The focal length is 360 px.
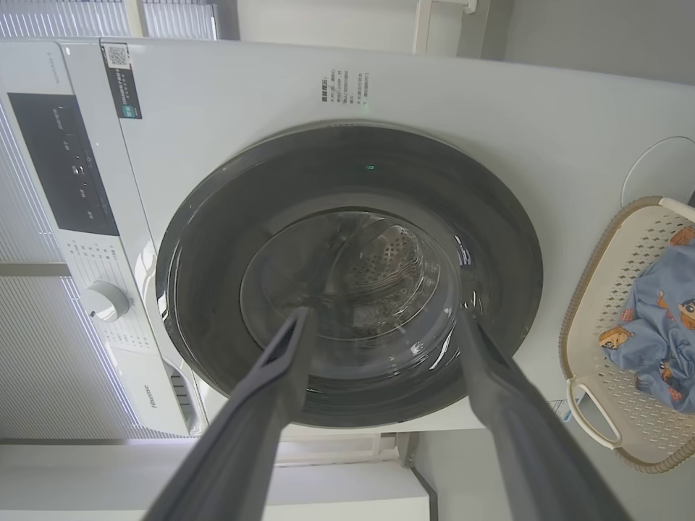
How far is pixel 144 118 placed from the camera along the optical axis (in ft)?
1.162

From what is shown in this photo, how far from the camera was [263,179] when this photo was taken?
0.337 m

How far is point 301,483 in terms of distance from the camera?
159.7cm

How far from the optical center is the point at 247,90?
13.48 inches

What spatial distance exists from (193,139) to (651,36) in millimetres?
674

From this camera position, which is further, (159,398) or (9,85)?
(159,398)

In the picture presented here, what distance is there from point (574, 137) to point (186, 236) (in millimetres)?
428

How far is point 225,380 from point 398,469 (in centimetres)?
151.4

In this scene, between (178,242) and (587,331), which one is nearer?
(178,242)

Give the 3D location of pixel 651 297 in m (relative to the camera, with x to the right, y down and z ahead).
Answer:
(0.371, 0.045, 0.399)

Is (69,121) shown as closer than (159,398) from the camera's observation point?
Yes

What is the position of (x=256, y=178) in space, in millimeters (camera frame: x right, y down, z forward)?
(-84, -76, 336)

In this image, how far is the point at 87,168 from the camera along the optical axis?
0.382 m

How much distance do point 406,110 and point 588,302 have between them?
0.368 m

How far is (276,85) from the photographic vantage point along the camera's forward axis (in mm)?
341

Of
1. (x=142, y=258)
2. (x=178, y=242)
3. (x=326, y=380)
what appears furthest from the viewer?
(x=326, y=380)

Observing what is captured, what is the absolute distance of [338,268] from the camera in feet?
1.622

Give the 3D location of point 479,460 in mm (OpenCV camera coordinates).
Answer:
(399, 610, 1037)

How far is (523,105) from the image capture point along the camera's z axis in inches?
13.83

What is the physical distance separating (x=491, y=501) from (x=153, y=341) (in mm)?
982

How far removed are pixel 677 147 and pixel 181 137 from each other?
552 mm

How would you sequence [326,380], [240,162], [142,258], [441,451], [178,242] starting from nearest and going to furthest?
1. [240,162]
2. [178,242]
3. [142,258]
4. [326,380]
5. [441,451]

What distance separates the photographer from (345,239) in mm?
470
